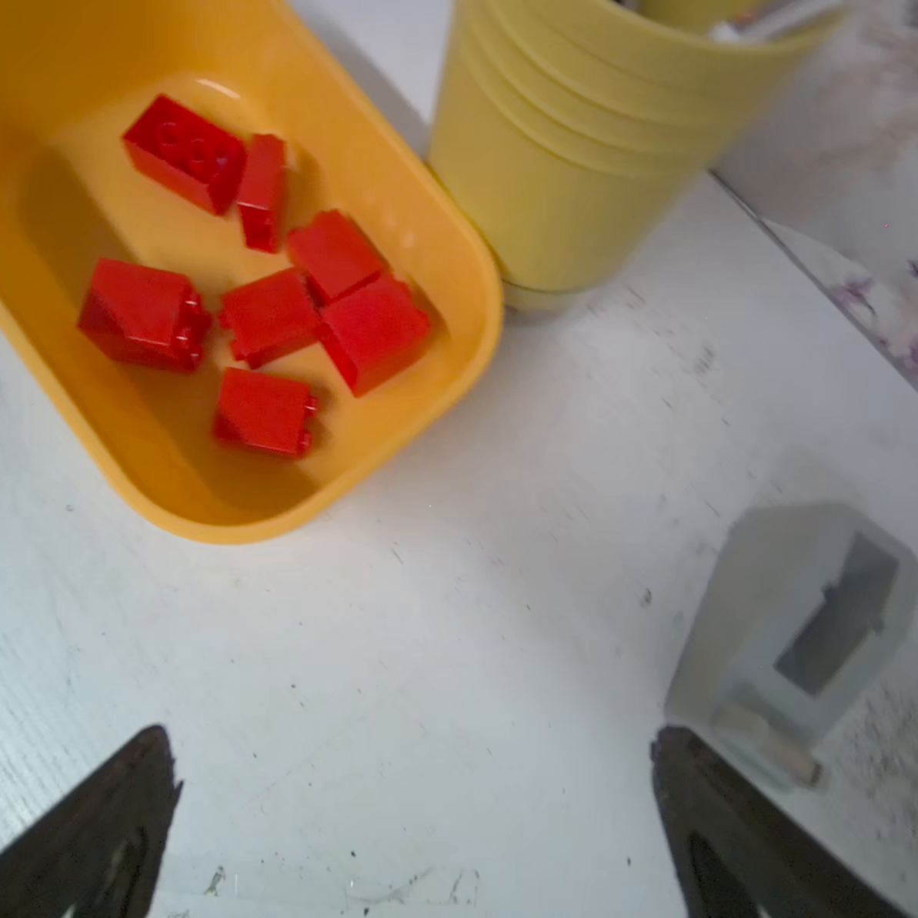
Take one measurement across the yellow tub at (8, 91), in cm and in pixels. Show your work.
True size: about 16.1 cm
Opposite edges: (9, 339), (359, 90)
Apparent size = sqrt((359 - 9)^2 + (339 - 90)^2) = 430 px
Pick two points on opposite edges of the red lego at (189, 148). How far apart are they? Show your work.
True size: about 3.6 cm
Opposite edges: (167, 186), (206, 120)
Apparent size = sqrt((206 - 167)^2 + (186 - 120)^2) = 77 px
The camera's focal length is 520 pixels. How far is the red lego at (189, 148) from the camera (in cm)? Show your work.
Distance = focal length * true size / apparent size = 520 * 3.6 / 77 = 24.3 cm
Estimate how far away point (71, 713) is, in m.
0.211
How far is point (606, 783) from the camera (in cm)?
23.2
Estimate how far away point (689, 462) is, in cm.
27.4
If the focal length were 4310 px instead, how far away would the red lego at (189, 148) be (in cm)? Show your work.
Distance = focal length * true size / apparent size = 4310 * 3.6 / 77 = 201.5 cm
